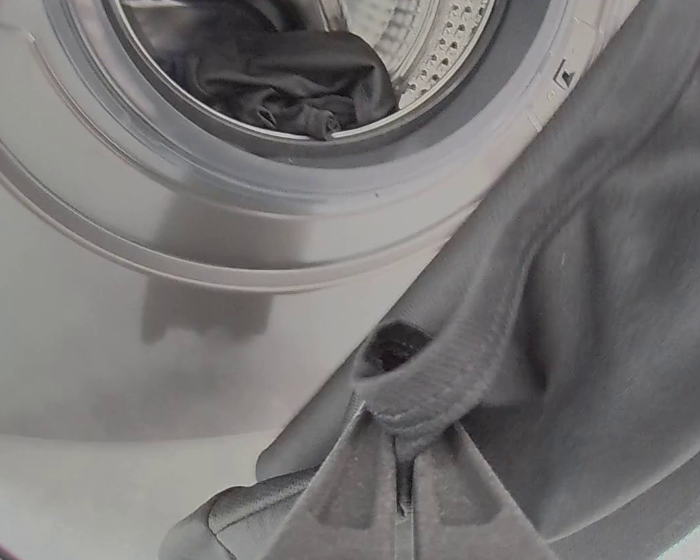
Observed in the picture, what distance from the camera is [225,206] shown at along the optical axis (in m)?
0.20

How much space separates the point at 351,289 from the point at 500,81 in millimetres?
200

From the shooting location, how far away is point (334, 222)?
0.785ft

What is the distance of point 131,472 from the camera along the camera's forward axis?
0.30 metres

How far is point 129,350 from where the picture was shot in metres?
0.24

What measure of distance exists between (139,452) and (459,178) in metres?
0.39

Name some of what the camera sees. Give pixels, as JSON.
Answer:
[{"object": "garment", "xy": [694, 137]}]

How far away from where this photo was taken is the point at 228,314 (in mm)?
249

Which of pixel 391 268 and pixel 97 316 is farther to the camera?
pixel 391 268

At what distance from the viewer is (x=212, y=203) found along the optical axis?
19.4 centimetres

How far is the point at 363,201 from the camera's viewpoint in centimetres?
23.2

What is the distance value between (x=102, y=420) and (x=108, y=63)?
0.29 metres

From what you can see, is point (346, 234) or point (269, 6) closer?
point (346, 234)

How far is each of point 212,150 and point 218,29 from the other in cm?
27.5

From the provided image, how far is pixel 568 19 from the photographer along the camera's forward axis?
18.6cm

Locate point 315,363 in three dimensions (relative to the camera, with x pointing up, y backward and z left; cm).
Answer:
(-7.8, -33.2, 3.3)

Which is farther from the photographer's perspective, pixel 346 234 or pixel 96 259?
pixel 346 234

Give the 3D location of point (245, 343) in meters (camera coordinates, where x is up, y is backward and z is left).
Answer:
(-0.051, -0.277, 0.082)
